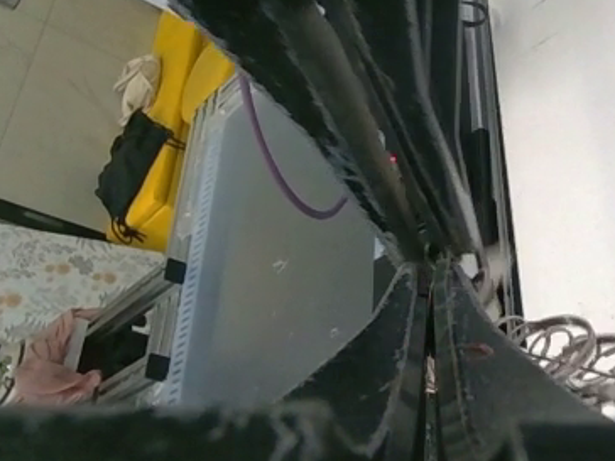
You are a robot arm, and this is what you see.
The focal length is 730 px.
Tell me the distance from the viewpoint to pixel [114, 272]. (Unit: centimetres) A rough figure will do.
It's 264 cm away.

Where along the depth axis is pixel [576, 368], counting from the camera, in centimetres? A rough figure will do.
It's about 39 cm away.

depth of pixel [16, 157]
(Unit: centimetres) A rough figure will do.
It's roughly 274 cm from the lens.

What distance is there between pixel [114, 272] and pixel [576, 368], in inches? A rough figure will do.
My estimate is 94 in.

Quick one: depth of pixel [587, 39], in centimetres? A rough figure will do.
About 49 cm from the camera.

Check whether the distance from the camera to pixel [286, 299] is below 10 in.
no

